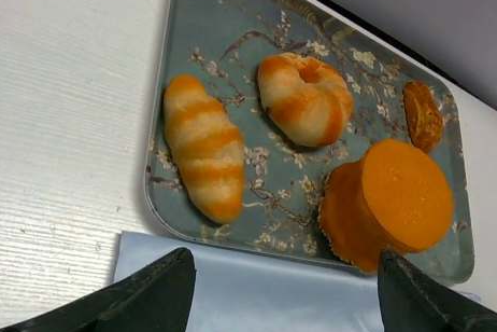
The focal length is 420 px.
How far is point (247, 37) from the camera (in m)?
0.442
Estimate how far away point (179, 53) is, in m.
0.387
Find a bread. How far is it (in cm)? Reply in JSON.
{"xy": [306, 98], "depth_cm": 40.8}
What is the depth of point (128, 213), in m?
0.330
